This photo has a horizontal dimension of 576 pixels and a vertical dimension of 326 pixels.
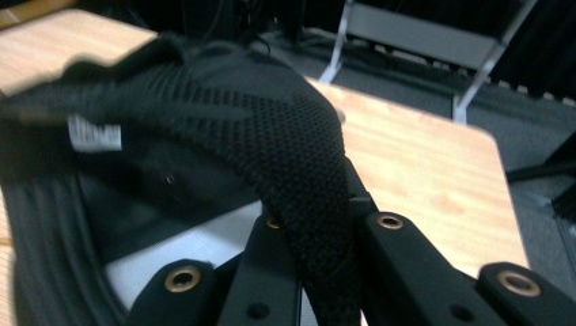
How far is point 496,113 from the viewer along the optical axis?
1.760 metres

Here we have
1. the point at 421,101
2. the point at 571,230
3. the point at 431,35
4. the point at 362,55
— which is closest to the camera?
the point at 571,230

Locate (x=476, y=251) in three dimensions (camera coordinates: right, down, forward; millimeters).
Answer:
(197, 94, 307)

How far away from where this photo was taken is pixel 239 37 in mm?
1840

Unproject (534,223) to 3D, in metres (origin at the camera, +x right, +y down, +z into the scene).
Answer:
(0.998, 0.246, 1.184)

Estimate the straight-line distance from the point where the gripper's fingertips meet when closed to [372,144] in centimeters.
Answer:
31.7

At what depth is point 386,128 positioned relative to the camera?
440 millimetres

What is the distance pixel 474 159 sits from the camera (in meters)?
0.414

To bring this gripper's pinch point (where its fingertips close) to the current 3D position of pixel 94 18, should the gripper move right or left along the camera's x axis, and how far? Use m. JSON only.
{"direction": "left", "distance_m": 0.384}

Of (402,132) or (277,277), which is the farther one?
(402,132)

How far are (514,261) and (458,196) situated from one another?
8.7 cm

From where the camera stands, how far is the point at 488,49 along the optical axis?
4.798 feet

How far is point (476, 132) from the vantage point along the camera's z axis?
462mm

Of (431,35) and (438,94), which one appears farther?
(438,94)

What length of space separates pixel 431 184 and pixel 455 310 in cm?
35.6

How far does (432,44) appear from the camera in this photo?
153.6 centimetres

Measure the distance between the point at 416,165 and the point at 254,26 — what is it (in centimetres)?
186.5

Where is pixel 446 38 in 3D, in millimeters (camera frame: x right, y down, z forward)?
(810, -633, 1496)

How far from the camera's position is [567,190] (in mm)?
1207

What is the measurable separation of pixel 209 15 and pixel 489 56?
4.661 feet

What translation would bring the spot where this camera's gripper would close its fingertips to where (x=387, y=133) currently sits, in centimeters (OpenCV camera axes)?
(13.7, -4.9, 31.7)

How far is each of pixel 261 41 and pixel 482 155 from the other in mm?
1843

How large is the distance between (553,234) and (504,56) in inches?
49.20

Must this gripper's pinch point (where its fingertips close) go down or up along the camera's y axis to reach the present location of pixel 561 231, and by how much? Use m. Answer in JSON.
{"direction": "down", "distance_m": 0.269}

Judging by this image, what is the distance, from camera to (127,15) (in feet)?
4.798

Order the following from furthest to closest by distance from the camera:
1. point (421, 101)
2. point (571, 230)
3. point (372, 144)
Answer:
point (421, 101) → point (571, 230) → point (372, 144)

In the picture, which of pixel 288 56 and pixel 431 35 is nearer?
pixel 431 35
